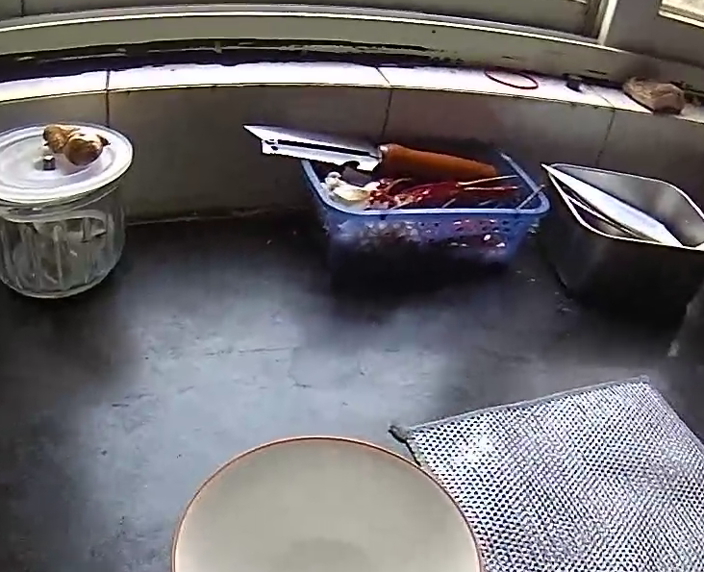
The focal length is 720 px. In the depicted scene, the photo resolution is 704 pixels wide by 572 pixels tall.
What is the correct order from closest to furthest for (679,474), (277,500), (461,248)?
1. (277,500)
2. (679,474)
3. (461,248)

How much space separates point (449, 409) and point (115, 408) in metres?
0.18

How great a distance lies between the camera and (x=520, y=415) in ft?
1.31

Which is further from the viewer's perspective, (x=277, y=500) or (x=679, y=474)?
(x=679, y=474)

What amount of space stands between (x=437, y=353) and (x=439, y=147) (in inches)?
7.38

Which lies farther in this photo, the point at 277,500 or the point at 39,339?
the point at 39,339

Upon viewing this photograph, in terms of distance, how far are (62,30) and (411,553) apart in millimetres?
421

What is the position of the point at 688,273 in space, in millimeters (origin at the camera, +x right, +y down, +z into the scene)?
(250, -18, 498)

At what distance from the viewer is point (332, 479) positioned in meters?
0.28

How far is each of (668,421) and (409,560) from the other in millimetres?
230

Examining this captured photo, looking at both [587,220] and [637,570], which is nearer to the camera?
[637,570]

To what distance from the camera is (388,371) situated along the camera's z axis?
416mm

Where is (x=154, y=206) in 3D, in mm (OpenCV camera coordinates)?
(-141, -61, 505)

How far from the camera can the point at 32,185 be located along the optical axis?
38.0 centimetres

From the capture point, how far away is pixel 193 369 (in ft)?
1.30

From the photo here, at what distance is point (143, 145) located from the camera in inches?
18.88

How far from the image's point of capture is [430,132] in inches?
21.28

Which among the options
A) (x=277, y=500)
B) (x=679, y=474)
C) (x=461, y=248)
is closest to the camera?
(x=277, y=500)

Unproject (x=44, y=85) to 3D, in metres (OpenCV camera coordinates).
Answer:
(-0.207, -0.146, 0.451)

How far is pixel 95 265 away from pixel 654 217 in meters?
0.44

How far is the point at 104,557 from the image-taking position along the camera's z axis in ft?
0.96

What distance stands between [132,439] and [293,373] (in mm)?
100

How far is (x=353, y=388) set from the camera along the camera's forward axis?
0.40 m
